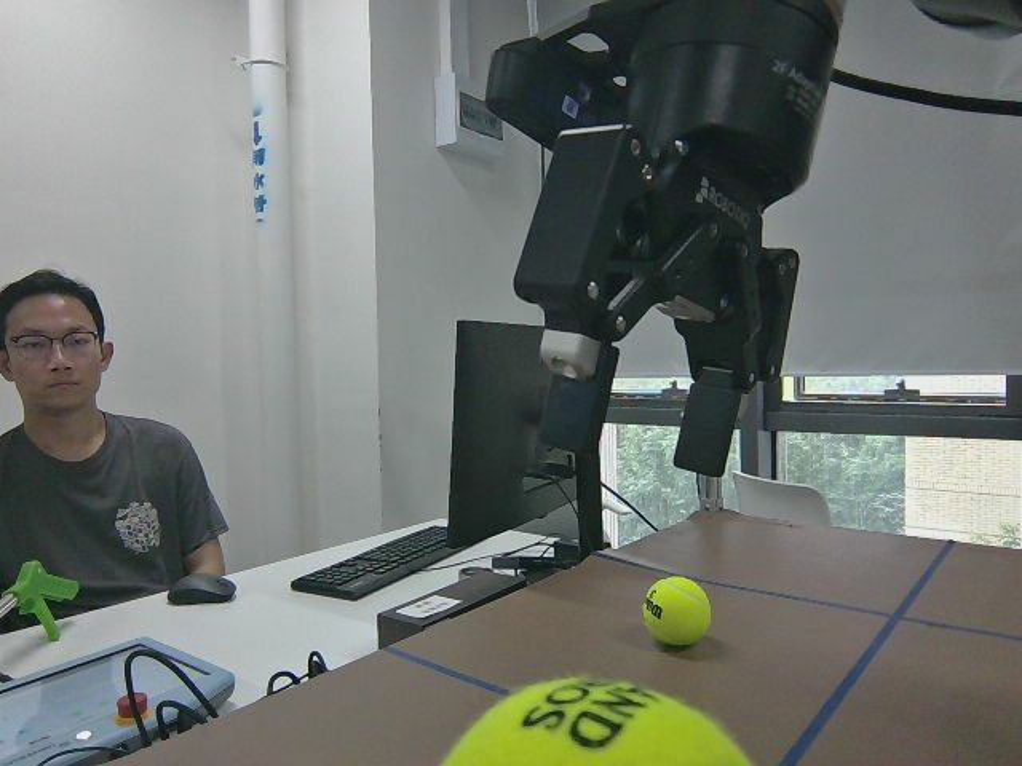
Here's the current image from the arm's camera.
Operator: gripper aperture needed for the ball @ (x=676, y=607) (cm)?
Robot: 7
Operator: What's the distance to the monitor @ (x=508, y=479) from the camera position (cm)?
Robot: 114
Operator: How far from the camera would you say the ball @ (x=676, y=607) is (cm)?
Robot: 74
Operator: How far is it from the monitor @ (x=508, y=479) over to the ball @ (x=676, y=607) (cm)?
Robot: 44
